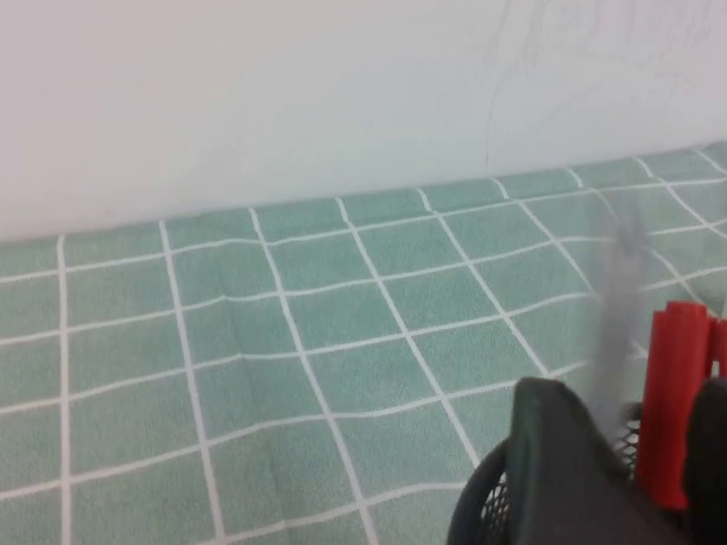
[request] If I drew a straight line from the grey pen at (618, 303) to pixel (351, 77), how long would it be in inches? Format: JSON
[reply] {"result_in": 7.0}
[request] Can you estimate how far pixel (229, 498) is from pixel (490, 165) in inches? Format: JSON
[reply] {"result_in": 10.4}
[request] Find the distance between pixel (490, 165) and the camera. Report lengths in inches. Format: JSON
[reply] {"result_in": 17.3}
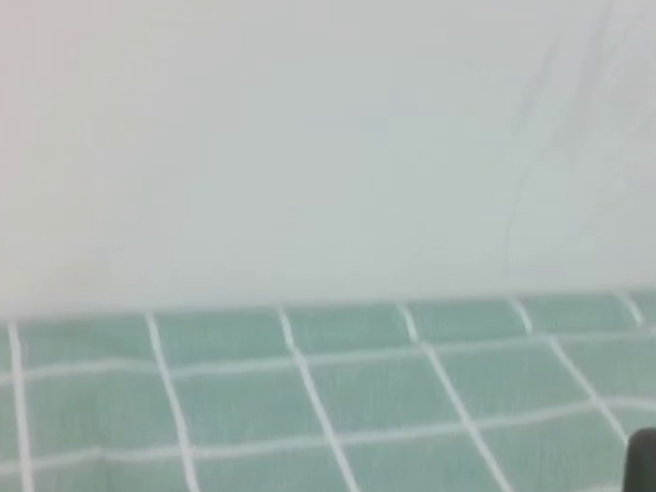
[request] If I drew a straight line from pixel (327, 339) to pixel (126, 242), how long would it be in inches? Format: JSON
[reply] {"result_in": 3.3}
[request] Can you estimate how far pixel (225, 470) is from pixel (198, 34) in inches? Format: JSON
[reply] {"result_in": 5.6}
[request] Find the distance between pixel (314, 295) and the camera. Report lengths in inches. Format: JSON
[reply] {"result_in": 17.2}
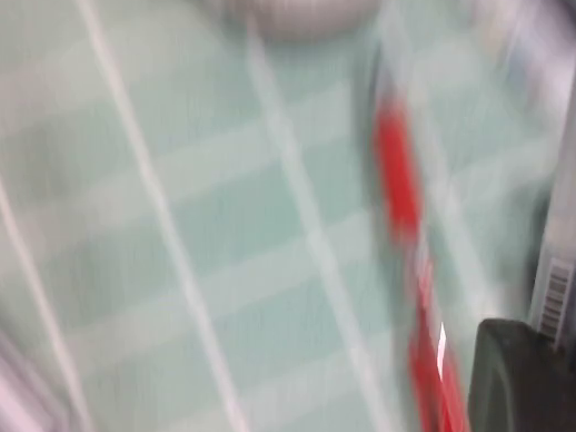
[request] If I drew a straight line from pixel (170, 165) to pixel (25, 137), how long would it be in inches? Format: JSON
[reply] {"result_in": 2.0}
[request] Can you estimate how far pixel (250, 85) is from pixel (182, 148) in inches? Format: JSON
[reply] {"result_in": 1.3}
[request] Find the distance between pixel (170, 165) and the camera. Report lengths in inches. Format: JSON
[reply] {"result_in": 9.5}
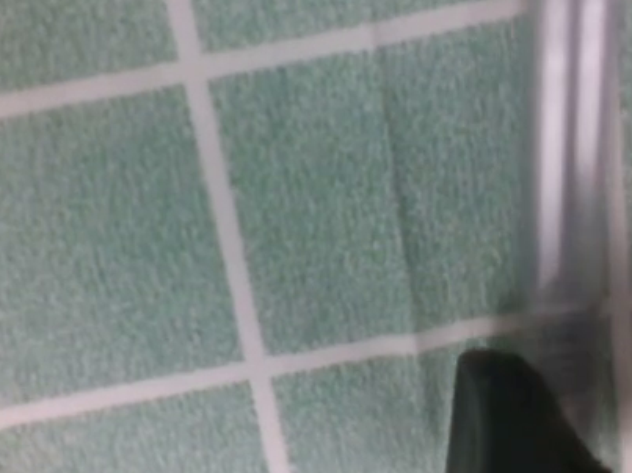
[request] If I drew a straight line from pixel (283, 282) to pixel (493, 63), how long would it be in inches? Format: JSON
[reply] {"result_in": 1.4}
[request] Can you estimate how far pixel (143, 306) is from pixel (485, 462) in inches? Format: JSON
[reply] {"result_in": 1.9}
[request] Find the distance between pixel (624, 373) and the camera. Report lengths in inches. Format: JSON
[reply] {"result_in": 4.9}
